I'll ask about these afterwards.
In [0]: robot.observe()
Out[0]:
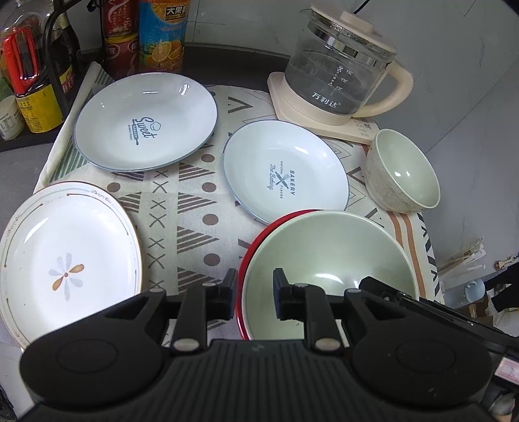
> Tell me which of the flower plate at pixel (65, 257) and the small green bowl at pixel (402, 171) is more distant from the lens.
small green bowl
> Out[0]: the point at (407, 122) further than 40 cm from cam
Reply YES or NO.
YES
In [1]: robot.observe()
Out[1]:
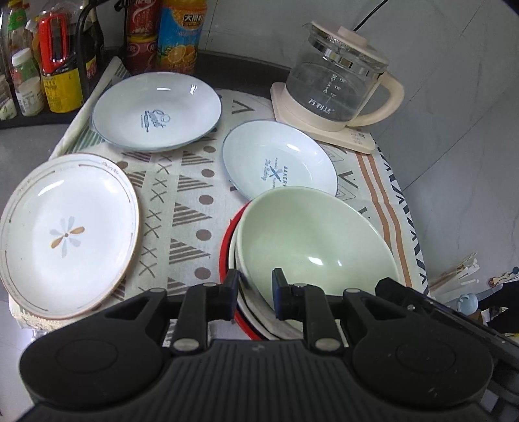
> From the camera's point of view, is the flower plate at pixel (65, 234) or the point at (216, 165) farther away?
point at (216, 165)
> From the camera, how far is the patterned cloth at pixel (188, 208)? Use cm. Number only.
28.2
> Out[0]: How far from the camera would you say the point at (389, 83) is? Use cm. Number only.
50.1
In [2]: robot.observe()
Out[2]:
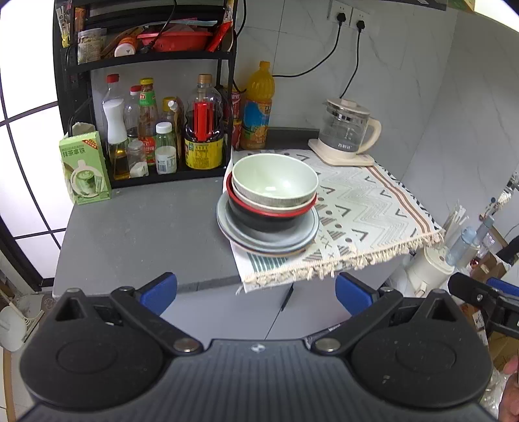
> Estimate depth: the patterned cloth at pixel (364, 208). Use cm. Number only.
59.3
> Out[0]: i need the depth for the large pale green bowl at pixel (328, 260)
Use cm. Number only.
21.5
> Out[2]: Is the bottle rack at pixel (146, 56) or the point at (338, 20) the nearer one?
bottle rack at pixel (146, 56)
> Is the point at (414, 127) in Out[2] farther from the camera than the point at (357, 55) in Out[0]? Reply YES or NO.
YES
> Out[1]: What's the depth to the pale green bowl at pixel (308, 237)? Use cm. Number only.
22.9
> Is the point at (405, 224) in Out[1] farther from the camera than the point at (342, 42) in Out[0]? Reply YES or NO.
YES
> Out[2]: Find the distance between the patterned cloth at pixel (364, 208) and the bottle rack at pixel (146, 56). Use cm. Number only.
63.2
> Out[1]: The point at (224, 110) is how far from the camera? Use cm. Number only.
38.8
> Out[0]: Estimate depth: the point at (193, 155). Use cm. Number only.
30.5
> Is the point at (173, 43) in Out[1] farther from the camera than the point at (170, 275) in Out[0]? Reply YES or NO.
YES
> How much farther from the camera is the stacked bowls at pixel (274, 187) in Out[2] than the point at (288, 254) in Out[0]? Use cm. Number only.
28.0
